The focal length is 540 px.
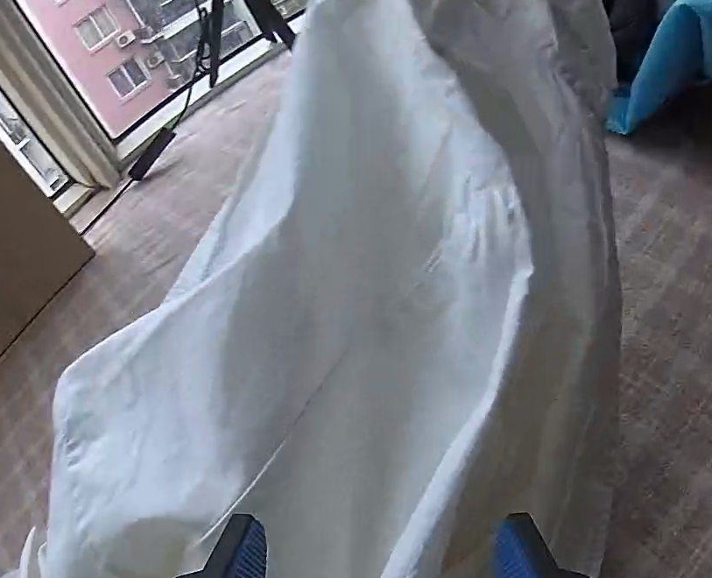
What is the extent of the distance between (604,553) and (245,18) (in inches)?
27.01

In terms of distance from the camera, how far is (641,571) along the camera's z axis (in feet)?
0.54

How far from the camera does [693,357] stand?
21.0 cm

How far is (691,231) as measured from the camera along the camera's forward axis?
0.25m

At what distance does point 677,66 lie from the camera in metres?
0.28

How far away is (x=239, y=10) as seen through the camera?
0.62m

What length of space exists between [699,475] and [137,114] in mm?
663

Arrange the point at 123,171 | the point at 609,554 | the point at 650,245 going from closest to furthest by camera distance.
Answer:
the point at 609,554 → the point at 650,245 → the point at 123,171

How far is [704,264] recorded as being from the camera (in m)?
0.24

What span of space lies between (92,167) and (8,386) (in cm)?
28.9

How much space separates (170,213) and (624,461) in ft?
1.24

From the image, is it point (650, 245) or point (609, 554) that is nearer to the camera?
point (609, 554)

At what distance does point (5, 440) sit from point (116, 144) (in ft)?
1.24

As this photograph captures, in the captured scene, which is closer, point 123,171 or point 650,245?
point 650,245

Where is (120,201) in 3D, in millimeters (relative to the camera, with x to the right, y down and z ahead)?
(-225, -90, 481)

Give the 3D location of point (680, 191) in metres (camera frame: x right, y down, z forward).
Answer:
(0.188, -0.065, 0.273)

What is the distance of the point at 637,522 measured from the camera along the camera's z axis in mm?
176

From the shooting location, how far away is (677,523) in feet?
0.56

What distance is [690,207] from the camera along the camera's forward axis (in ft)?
0.86

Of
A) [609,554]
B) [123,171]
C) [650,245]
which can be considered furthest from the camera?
[123,171]

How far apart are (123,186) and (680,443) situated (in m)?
0.51

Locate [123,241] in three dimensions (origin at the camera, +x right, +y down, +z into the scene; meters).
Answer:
(-0.197, -0.046, 0.430)

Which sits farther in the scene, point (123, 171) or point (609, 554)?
point (123, 171)
